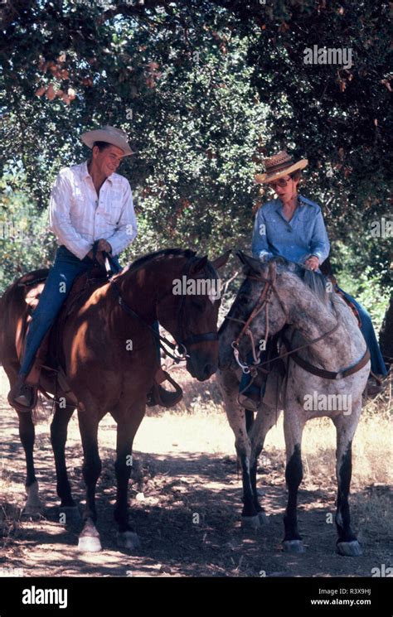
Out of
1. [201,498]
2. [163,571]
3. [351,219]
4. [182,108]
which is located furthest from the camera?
[351,219]

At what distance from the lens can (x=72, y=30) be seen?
13.9 meters

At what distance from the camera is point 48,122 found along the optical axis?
91.1ft

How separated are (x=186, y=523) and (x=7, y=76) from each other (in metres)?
4.71

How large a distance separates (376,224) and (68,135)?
5.78 meters

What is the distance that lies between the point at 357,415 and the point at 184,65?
7.37 meters

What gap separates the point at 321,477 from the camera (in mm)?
19531

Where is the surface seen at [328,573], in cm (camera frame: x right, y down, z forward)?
(105, 211, 1295)

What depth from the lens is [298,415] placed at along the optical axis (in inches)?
563

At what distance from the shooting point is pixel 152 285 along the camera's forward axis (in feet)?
43.5

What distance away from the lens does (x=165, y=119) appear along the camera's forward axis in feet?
83.5

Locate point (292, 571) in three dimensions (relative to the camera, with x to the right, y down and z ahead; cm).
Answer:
(77, 211, 1307)

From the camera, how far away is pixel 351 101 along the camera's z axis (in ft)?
60.8

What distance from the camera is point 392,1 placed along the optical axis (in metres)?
16.5

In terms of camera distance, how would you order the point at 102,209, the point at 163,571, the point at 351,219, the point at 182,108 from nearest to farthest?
the point at 163,571 → the point at 102,209 → the point at 182,108 → the point at 351,219

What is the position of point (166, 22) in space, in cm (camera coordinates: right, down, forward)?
(-33, -308, 1759)

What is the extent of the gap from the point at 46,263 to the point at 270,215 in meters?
45.1

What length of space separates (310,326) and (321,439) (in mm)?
8608

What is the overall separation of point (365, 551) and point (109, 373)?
2772 millimetres

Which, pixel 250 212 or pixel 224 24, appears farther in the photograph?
pixel 250 212

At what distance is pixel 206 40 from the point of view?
20.6 meters

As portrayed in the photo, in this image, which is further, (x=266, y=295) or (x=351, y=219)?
(x=351, y=219)

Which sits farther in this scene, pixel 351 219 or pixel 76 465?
pixel 351 219
